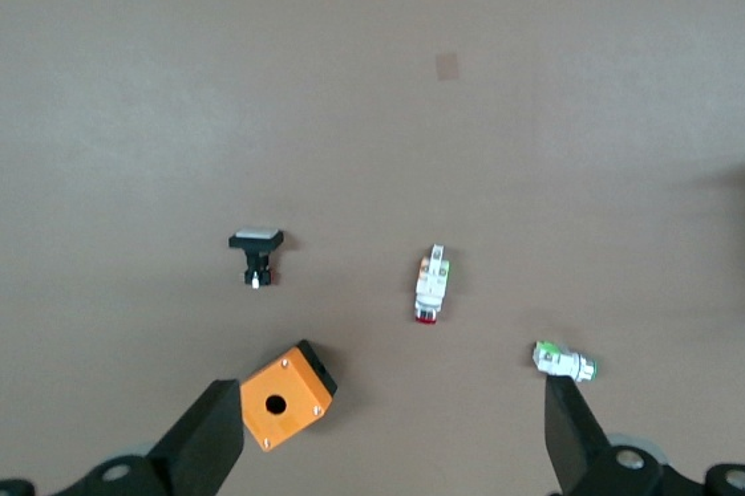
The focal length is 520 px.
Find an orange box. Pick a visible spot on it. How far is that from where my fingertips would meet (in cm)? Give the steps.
Where the fingertips would meet: at (396, 389), depth ≈ 16.4 cm
Orange box: at (287, 395), depth ≈ 52.2 cm
Ahead = object depth - fingertip depth = 52.2 - 16.4 = 35.8 cm
Right of the fingertips ≈ -13.4 cm
Down from the fingertips ≈ 14.2 cm
Straight-line distance = sqrt(ahead^2 + right^2 + down^2) = sqrt(35.8^2 + (-13.4)^2 + 14.2^2) = 40.8 cm
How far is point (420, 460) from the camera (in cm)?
58.4
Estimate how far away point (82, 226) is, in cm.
59.0
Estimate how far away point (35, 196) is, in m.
0.59
